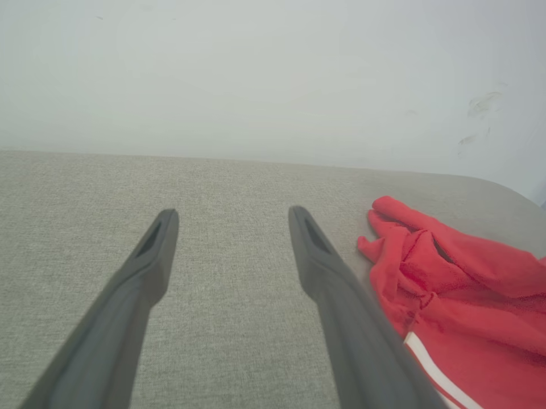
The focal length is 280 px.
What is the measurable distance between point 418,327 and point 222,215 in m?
0.200

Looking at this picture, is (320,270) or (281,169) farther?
(281,169)

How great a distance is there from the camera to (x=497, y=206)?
0.482 metres

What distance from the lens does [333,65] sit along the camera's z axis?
0.544m

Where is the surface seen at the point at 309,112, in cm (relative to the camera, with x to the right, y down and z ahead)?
(7.5, -19.5, 59.3)

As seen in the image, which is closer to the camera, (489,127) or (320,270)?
(320,270)

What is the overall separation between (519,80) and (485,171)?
0.254 meters

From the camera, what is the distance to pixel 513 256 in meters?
0.265

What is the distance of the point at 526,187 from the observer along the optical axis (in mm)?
921

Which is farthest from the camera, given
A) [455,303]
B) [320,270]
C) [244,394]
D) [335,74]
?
[335,74]

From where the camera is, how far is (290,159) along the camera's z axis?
0.650 metres

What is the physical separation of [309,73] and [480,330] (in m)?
0.487

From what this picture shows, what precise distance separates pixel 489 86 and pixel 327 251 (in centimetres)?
80.2

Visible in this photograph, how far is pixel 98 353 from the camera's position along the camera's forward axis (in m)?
0.054

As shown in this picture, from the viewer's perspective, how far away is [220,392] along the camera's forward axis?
6.81 inches

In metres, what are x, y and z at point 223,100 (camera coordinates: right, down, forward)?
(-0.097, -0.204, 0.532)

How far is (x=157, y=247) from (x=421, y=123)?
0.737 m

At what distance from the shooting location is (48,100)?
45.3cm

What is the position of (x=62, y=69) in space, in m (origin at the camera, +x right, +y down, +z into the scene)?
(-0.361, -0.233, 0.431)

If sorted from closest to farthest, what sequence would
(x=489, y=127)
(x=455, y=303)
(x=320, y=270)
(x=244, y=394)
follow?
(x=320, y=270) → (x=244, y=394) → (x=455, y=303) → (x=489, y=127)

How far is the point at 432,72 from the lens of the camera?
607 mm

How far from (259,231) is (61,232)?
187 mm

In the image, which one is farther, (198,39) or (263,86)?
(263,86)
